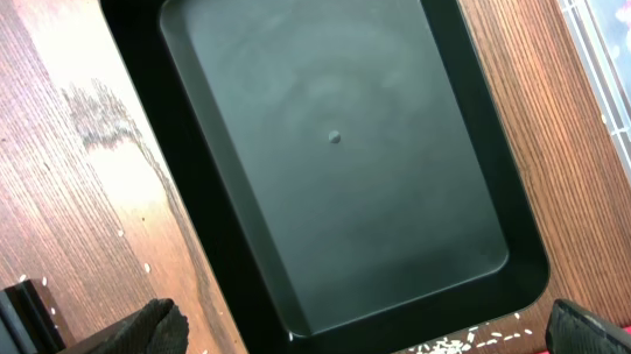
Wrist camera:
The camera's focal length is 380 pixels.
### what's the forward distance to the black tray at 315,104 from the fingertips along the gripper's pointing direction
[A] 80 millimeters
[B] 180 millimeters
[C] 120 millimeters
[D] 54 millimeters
[B] 180 millimeters

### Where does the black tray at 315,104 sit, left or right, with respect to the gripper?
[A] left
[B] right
[A] left

